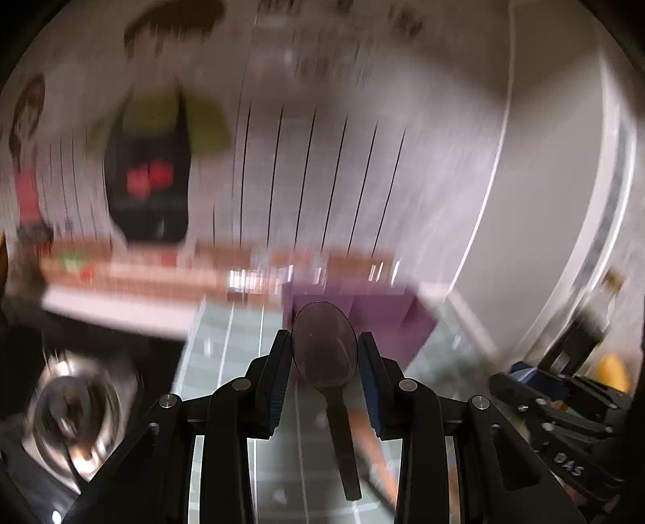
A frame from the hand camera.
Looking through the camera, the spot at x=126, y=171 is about 258 mm away.
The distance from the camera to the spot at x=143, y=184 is 277 mm.
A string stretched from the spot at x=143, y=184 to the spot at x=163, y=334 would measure 226 mm.
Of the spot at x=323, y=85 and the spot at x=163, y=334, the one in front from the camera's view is the spot at x=323, y=85.
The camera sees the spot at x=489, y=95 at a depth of 253 mm.
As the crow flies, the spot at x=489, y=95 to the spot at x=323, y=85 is 271 mm.
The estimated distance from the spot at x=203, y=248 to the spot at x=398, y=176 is 309 mm.
